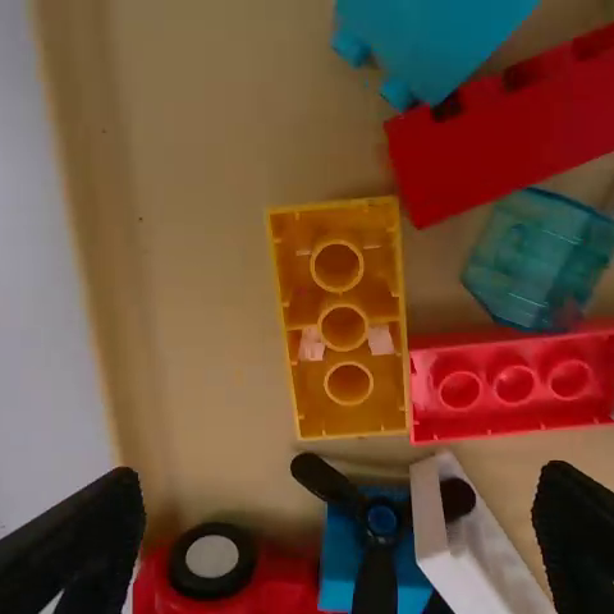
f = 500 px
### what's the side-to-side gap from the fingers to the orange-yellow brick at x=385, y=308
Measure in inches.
0.5 in to the right

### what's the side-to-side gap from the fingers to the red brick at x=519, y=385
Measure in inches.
2.2 in to the right

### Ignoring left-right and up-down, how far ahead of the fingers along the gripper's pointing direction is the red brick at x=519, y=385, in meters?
roughly 0.057 m

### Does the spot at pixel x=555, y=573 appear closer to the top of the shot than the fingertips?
no

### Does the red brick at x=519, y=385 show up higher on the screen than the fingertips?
yes

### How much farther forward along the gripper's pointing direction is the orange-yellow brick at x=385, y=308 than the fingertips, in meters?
roughly 0.052 m

